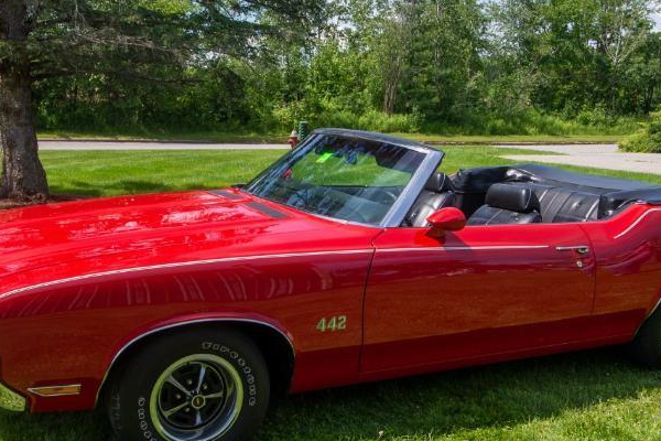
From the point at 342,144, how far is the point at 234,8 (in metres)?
6.69

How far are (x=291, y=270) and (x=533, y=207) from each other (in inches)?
75.6

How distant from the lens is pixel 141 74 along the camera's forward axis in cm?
1011

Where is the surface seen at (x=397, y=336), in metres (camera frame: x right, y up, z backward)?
(0.31, -0.54, -3.56)

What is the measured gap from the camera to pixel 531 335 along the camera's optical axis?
396 cm

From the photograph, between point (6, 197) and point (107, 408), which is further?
point (6, 197)

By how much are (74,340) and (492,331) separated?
2018 mm

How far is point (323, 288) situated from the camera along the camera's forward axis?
334cm

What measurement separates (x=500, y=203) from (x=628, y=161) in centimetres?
1675

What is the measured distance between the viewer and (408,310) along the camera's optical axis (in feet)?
11.7

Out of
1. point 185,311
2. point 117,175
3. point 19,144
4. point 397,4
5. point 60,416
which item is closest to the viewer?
point 185,311

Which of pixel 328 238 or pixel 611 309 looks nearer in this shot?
pixel 328 238

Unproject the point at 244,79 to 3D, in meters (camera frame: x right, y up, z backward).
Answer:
(-1.21, 1.96, -10.74)

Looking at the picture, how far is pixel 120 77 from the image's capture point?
10270 millimetres

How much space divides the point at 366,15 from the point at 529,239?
34343 mm

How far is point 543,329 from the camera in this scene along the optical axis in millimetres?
3978

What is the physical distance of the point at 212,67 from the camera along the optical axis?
10.4 m

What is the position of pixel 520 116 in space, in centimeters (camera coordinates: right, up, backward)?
(1056, 577, -4239)

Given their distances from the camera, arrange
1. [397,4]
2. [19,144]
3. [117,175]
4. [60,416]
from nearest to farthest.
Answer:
1. [60,416]
2. [19,144]
3. [117,175]
4. [397,4]

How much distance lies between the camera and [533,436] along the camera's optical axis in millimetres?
3620

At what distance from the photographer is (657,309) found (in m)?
4.38

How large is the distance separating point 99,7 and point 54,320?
8.62 m

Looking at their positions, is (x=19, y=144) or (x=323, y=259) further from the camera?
(x=19, y=144)
